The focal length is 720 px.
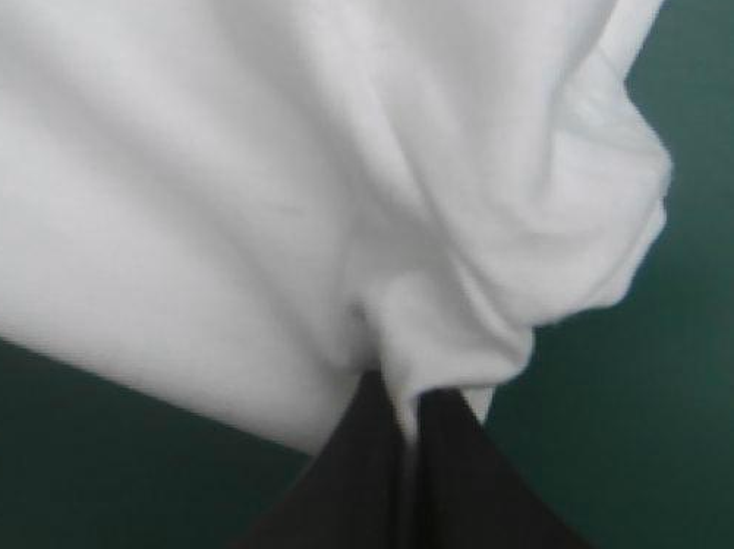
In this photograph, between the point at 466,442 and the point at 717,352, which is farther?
the point at 717,352

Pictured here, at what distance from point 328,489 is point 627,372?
0.10 metres

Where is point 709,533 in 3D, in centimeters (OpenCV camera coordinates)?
(7.7, 5.8, 16.5)

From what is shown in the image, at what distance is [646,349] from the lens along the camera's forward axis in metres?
0.16

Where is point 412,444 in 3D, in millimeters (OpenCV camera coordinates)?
(7, 24, 105)

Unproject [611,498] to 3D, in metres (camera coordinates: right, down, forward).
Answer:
(0.056, 0.051, 0.167)

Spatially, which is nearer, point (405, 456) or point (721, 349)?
point (405, 456)

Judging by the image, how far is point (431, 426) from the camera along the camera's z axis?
9.9cm

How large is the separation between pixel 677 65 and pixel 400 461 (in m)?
0.10

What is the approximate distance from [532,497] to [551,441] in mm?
88

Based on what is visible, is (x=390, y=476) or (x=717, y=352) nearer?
(x=390, y=476)

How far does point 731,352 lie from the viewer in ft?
0.51

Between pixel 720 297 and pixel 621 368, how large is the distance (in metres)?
0.03

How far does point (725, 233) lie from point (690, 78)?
34mm

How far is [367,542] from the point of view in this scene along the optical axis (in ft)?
0.25

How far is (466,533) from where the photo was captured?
0.07m

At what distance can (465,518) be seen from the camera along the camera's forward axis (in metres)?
0.08

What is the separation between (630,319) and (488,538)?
9.7 centimetres

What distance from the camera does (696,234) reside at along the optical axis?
0.499ft

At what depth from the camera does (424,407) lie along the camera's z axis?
0.10 metres

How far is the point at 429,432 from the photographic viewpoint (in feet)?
0.32
